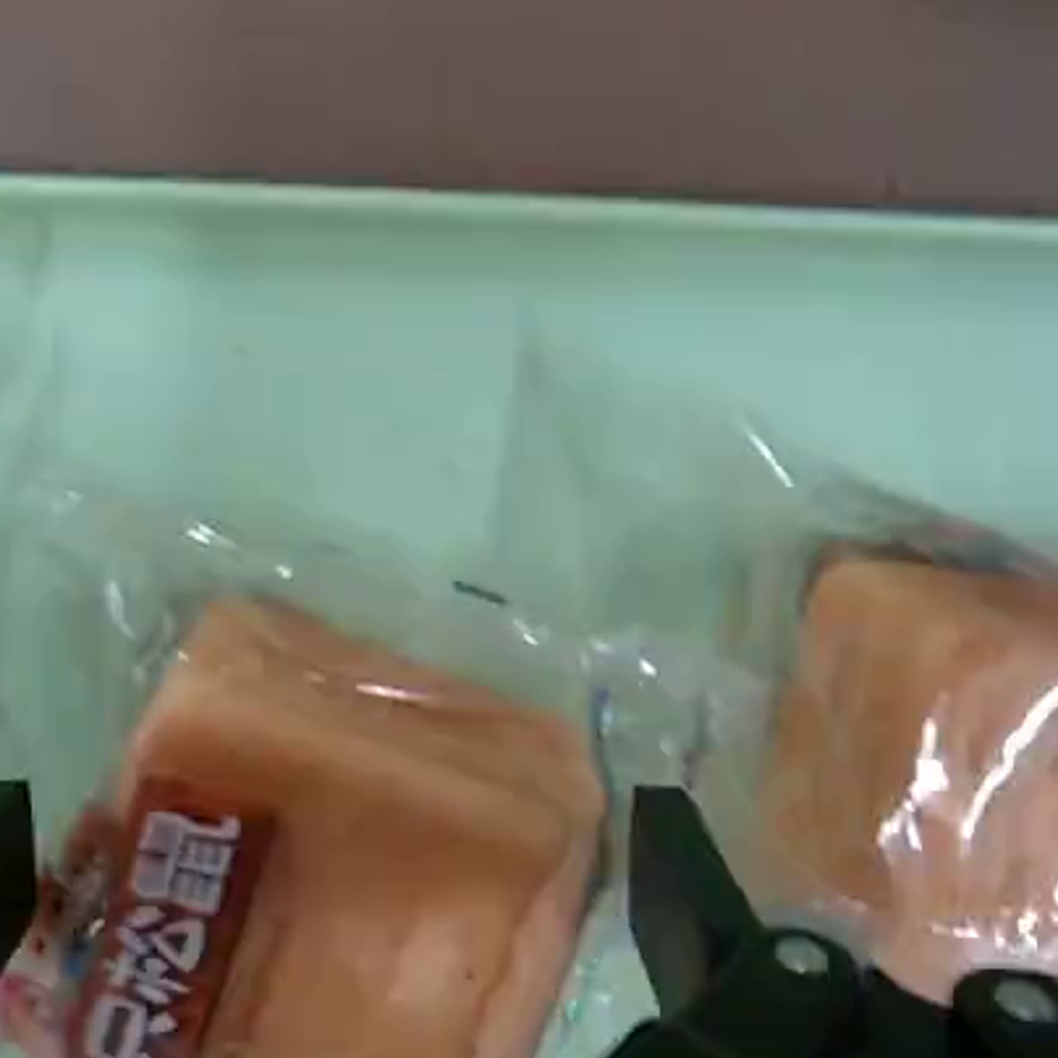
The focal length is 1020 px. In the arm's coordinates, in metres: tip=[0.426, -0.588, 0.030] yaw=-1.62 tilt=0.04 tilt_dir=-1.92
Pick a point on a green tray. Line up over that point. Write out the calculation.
Green tray: at (250, 349)
Spot straight below the gripper: (338, 799)
Gap right in the image ≈ -0.015 m
Gap up in the image ≈ 0.068 m
Image right, in the arm's axes = (cos(yaw), sin(yaw)) = (cos(-1.62), sin(-1.62)) = (-0.049, -0.999)
Image up, in the arm's axes = (-sin(yaw), cos(yaw)) = (0.999, -0.049)
Move = gap right · image right + gap up · image up = -0.015 · (-0.049, -0.999) + 0.068 · (0.999, -0.049) = (0.069, 0.012) m
New position = tip + move = (0.426, -0.588) + (0.069, 0.012) = (0.495, -0.576) m
Length of the move = √(0.069² + 0.012²) = 0.070 m
Lined up already (within 0.02 m)? 0.070 ≥ 0.02, so no
